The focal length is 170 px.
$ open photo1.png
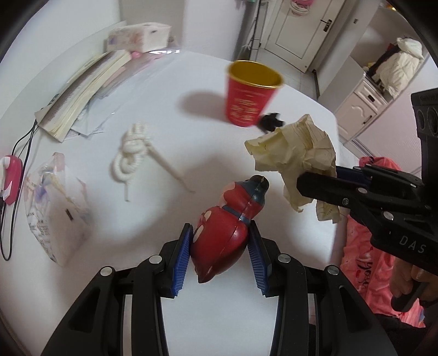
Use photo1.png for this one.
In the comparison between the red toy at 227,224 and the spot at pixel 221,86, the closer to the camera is the red toy at 227,224.
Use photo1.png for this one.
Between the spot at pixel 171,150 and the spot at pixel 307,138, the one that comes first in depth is the spot at pixel 307,138.
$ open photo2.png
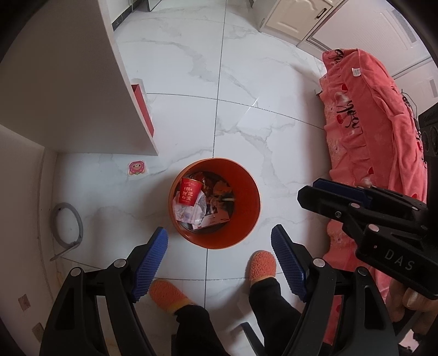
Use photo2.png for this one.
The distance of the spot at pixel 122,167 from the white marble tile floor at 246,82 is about 703 millimetres.
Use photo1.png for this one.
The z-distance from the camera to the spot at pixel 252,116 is 205 millimetres.
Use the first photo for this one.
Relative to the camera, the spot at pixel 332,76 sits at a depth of 1243 millimetres.
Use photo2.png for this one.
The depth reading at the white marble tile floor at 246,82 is 720 millimetres.
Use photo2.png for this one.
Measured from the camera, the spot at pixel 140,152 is 561 millimetres away.
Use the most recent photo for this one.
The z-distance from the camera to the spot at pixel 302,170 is 740 millimetres.
